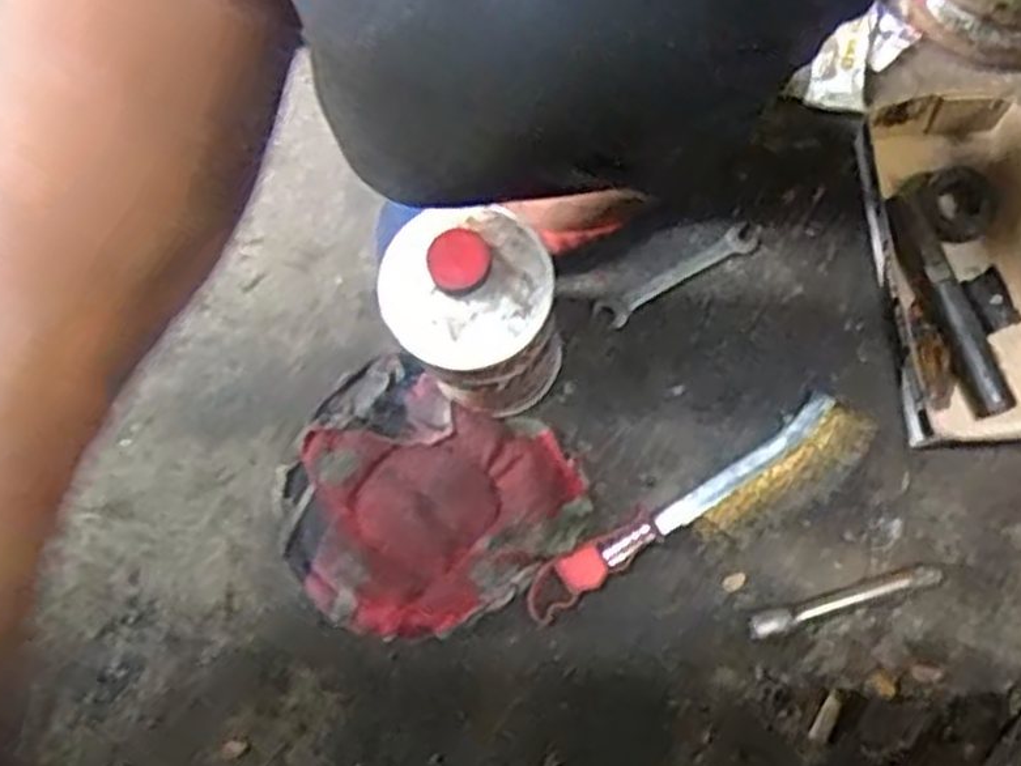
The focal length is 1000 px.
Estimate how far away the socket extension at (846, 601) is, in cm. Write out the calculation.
Edge pixels: (748, 630), (943, 572)
Real size across the view ≈ 12.8 cm
Size in the image = √((943 - 748)² + (630 - 572)²) = 203 px
Depth = focal length × real size / size in the image = 1000 × 12.8 / 203 = 63.1 cm
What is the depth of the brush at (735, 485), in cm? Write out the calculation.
Edge pixels: (574, 594), (856, 414)
Real size across the view ≈ 21.4 cm
Size in the image = √((856 - 574)² + (594 - 414)²) = 335 px
Depth = focal length × real size / size in the image = 1000 × 21.4 / 335 = 63.9 cm
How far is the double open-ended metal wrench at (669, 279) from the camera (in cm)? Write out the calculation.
Edge pixels: (601, 315), (759, 230)
Real size across the view ≈ 12.4 cm
Size in the image = √((759 - 601)² + (315 - 230)²) = 179 px
Depth = focal length × real size / size in the image = 1000 × 12.4 / 179 = 69.3 cm
